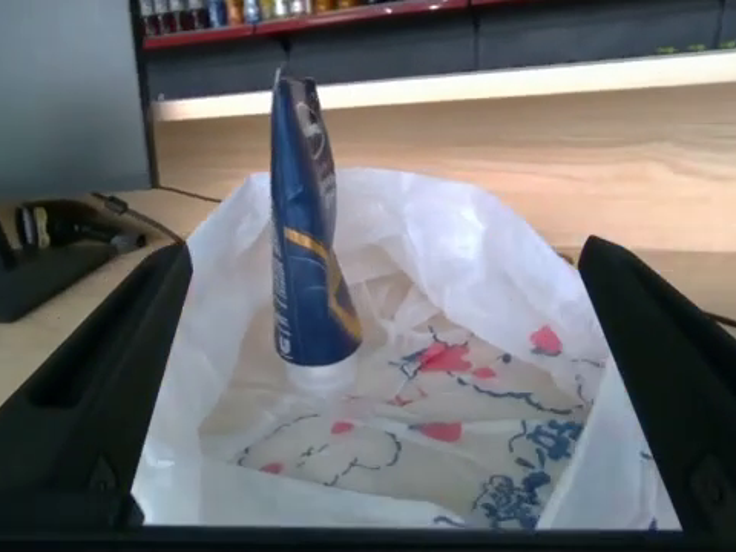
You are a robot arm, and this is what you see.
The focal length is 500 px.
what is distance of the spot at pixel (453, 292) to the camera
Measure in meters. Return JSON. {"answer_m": 0.364}
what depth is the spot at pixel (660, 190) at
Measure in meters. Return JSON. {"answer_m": 0.475}
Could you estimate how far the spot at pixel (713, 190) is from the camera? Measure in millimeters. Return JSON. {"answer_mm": 463}
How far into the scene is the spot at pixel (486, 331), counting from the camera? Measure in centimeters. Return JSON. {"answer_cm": 34.9}
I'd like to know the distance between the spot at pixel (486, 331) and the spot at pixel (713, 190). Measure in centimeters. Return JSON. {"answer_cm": 28.4}
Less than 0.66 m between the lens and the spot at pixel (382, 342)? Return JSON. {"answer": true}
